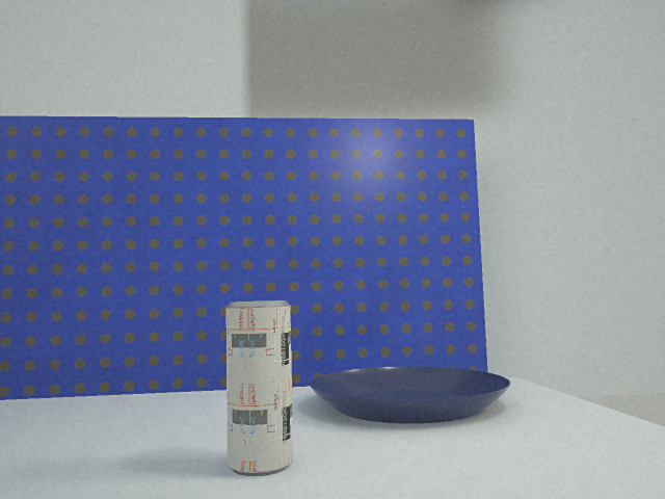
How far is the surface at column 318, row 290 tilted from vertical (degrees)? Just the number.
0
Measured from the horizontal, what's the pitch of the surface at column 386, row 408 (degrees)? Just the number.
45
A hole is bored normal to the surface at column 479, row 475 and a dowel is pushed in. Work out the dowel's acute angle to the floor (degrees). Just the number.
90
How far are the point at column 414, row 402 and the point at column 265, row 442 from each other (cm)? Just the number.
18
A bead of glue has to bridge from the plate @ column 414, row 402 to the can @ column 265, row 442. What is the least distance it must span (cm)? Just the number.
11
